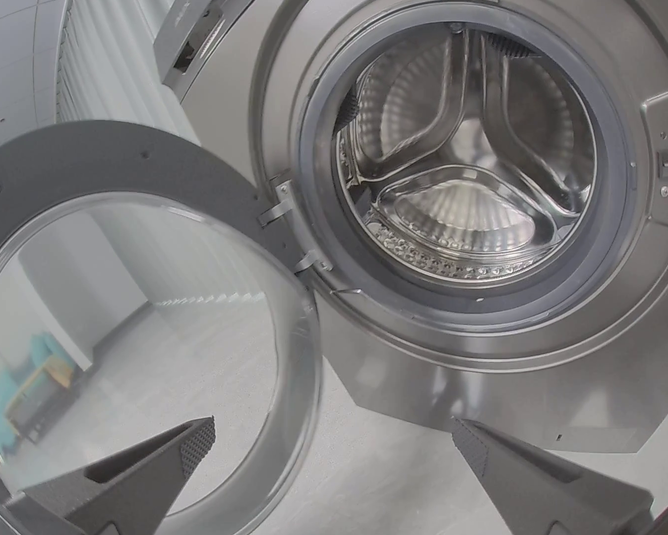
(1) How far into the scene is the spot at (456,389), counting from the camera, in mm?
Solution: 328 millimeters
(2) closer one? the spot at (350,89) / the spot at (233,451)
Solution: The spot at (350,89)
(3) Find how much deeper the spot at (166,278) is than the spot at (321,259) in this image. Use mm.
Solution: 1791 millimeters
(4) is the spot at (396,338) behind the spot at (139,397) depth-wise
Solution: Nope
